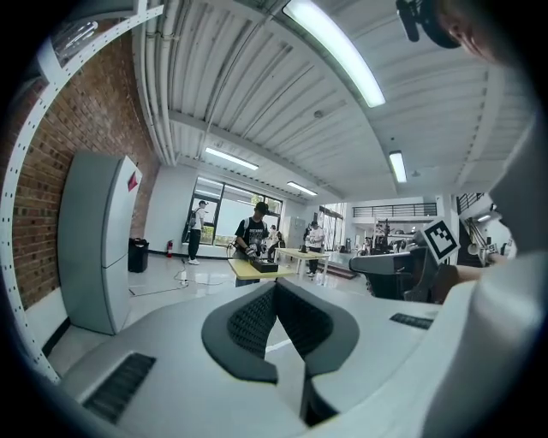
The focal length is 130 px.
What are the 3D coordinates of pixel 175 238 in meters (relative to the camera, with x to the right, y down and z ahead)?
(-2.758, 0.594, 3.058)

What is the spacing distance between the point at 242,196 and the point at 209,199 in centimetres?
118.6

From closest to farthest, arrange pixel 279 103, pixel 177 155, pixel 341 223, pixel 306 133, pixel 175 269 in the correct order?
1. pixel 279 103
2. pixel 306 133
3. pixel 175 269
4. pixel 177 155
5. pixel 341 223

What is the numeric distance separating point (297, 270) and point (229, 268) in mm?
2002

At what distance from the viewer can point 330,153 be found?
2.369m

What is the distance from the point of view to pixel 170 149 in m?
2.057

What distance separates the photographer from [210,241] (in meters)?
3.834

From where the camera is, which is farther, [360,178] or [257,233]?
[360,178]

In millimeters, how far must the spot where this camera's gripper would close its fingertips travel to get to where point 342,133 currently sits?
2459

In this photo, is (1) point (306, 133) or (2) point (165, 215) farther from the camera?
(2) point (165, 215)

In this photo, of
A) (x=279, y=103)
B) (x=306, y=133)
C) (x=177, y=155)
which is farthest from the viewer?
(x=177, y=155)

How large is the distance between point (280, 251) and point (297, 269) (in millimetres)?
1306

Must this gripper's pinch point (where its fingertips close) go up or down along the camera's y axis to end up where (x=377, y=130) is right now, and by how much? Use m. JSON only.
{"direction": "up", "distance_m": 1.377}

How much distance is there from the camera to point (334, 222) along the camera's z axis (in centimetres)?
518.5

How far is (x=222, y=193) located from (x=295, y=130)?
309.0cm

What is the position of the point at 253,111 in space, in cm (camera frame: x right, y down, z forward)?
(-31.1, -159.5, 162.5)

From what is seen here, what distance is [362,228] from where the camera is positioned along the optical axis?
201.98 inches

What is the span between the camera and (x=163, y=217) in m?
2.886

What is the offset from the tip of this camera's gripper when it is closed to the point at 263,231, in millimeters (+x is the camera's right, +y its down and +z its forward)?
(-170, 156, 1740)

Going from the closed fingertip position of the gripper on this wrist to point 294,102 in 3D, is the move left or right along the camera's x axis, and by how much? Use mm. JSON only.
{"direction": "right", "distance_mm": 254}

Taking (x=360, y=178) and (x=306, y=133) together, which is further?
(x=360, y=178)

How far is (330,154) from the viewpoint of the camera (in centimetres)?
240.1

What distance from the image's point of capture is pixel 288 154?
266.0 centimetres

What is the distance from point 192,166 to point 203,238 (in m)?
2.184

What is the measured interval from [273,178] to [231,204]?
1683 millimetres

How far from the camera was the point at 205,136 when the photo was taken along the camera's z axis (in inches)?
82.80

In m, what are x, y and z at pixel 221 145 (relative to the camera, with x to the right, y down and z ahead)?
(-1.198, -1.608, 2.587)
